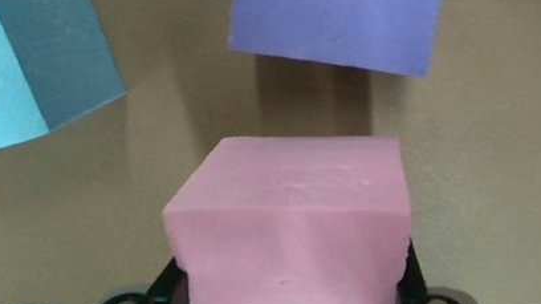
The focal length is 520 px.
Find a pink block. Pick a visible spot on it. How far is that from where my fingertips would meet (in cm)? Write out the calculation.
Where the fingertips would meet: at (298, 278), depth ≈ 16.4 cm
Pink block: at (289, 231), depth ≈ 12.4 cm
Forward = object depth - fingertip depth = 12.4 - 16.4 = -4.0 cm
Right of the fingertips ≈ 0.1 cm
Down from the fingertips ≈ -2.7 cm
Total distance = √(forward² + right² + down²) = √((-4.0)² + 0.1² + (-2.7)²) = 4.8 cm
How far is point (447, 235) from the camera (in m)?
0.225
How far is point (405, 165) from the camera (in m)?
0.219
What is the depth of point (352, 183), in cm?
13.5
